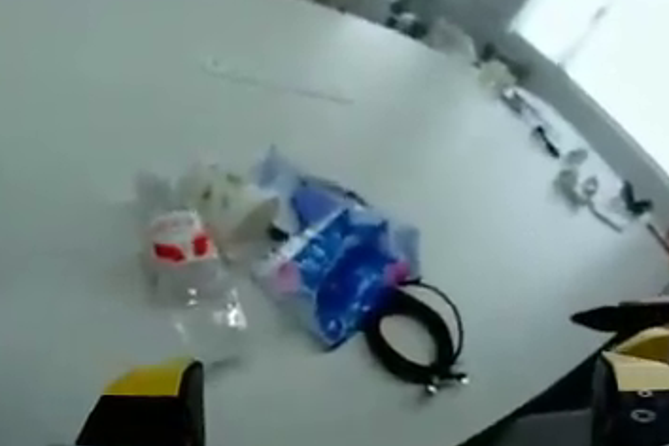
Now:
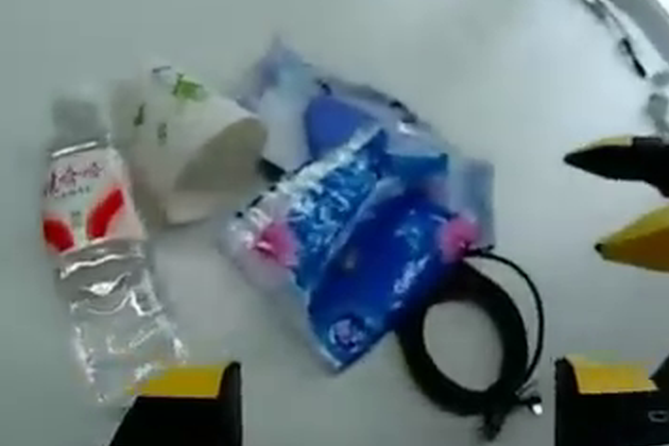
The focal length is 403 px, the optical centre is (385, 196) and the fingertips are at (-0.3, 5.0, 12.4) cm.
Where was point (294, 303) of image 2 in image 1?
[300, 311]
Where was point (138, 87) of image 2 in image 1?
[202, 174]
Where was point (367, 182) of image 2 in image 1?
[338, 239]
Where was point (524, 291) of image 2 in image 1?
[444, 306]
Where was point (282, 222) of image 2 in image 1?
[292, 262]
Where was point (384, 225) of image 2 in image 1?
[350, 265]
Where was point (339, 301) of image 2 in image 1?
[329, 309]
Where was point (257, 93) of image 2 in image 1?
[261, 183]
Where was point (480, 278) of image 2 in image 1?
[411, 299]
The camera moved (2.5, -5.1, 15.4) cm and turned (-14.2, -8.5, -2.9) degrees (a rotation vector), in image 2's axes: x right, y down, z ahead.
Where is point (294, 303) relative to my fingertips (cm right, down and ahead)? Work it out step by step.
Same point in image 1: (300, 311)
Lens distortion: small
Corrected for the turn = (300, 311) rotated by (14.2, 8.5, 2.9) degrees = (360, 204)
Parallax in y = 204 - 303 = -99 px
Pixels from centre = 204 - 196 = 8 px
Depth = (focal length * move down - pixels from centre * move ahead) / parallax = (403 * (-5.1) - 8 * 15.4) / (-99) = (-2055.3 - 123.2) / (-99) = -2178.5 / (-99) = 22.0 cm
Right of the camera ≈ -5.2 cm
Down from the camera ≈ 6.1 cm
Offset = (right, down, depth) - fingertips = (-5.2, 6.1, 22.0) - (-0.3, 5.0, 12.4) = (-4.9, 1.1, 9.6) cm
Would the fingertips close on that exact spot? no
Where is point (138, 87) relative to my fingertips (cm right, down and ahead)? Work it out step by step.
Same point in image 1: (202, 174)
Lens distortion: too large to triangulate
Depth by eye ≈ 18.5 cm
Right of the camera ≈ -13.5 cm
Down from the camera ≈ -6.0 cm
Offset = (right, down, depth) - fingertips = (-13.5, -6.0, 18.5) - (-0.3, 5.0, 12.4) = (-13.2, -11.0, 6.1) cm
Would the fingertips close on that exact spot? no
